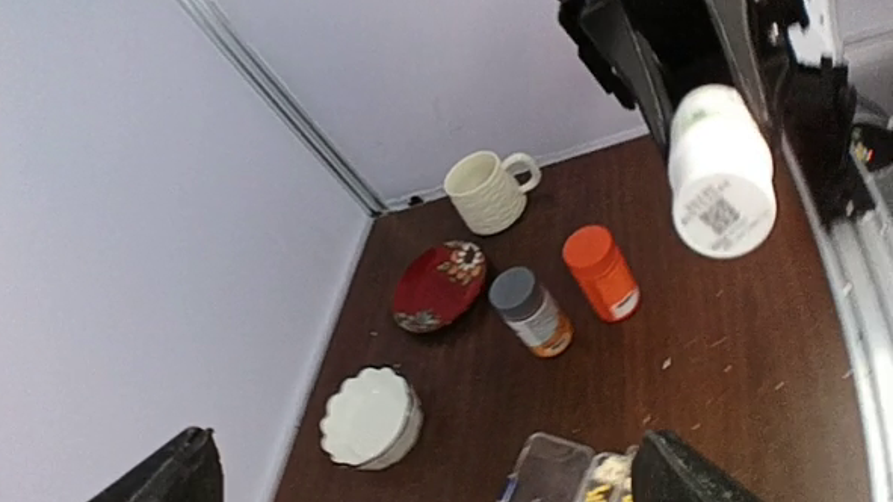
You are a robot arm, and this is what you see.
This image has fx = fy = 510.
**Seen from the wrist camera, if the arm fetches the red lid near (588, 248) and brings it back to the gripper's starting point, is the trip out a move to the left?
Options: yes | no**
no

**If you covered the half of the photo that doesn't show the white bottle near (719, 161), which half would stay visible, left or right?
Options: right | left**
right

